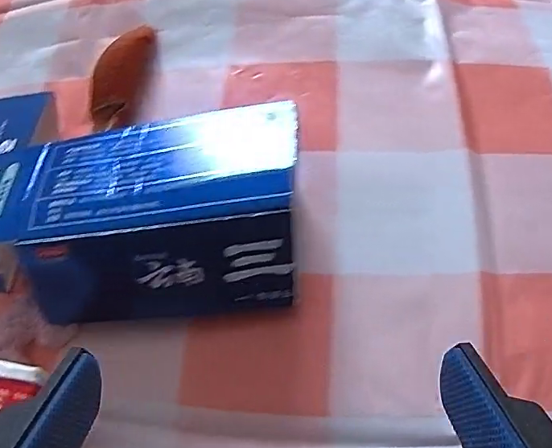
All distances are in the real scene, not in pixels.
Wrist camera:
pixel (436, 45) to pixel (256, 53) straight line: 9 cm
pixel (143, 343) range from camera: 19 cm
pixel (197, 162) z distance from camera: 18 cm
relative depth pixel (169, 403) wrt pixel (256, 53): -7 cm
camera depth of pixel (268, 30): 25 cm
